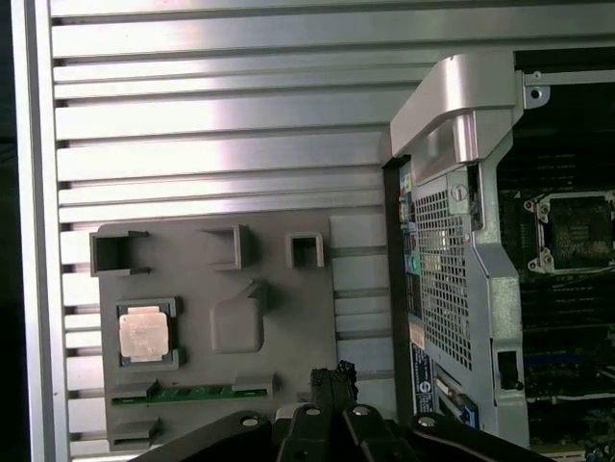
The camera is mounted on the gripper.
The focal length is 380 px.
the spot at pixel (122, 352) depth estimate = 13.3 inches
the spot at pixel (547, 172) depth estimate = 13.8 inches
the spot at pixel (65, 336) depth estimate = 14.2 inches
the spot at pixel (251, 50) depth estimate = 14.5 inches
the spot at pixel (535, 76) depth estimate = 7.9 inches
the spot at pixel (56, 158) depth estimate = 14.3 inches
